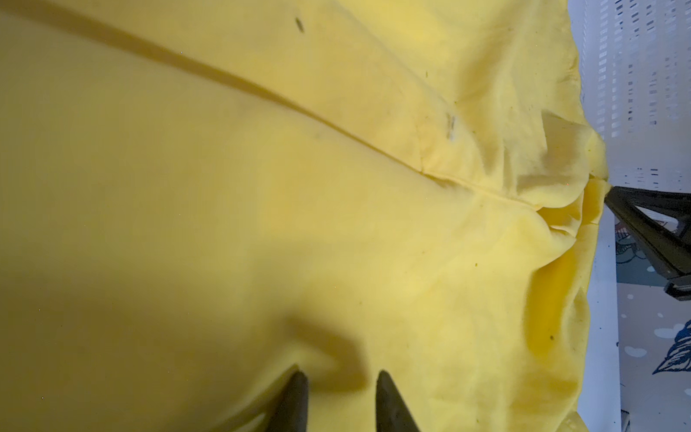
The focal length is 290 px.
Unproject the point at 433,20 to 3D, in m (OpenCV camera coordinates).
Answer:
(0.037, -0.077, 0.124)

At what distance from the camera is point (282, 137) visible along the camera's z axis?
77mm

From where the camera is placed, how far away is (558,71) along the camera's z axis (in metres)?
0.258

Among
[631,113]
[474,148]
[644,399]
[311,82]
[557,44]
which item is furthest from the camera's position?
[644,399]

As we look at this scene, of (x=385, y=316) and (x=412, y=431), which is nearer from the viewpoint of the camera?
(x=412, y=431)

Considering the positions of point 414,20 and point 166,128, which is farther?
point 414,20

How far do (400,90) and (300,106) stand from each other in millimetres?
40

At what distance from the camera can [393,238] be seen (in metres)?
0.103

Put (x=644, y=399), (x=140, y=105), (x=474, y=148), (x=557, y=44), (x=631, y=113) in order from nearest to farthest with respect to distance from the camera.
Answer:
(x=140, y=105)
(x=474, y=148)
(x=557, y=44)
(x=631, y=113)
(x=644, y=399)

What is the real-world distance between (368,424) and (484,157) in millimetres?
116

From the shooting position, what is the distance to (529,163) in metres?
0.167

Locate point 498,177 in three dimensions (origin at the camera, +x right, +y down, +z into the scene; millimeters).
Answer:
(74, -17, 143)

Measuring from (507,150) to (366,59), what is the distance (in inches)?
3.93

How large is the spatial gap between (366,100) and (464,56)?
0.257 feet

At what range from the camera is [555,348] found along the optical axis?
0.646 feet

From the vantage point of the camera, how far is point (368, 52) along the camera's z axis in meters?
0.095

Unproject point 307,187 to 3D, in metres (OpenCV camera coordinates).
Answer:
(-0.011, -0.008, 0.083)

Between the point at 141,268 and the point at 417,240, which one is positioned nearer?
the point at 141,268

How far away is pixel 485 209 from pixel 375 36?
8.4 cm

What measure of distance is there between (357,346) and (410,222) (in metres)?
0.045

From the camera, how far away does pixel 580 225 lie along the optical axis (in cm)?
23.1

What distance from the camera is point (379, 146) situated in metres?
0.097

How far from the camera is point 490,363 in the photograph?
15.7cm
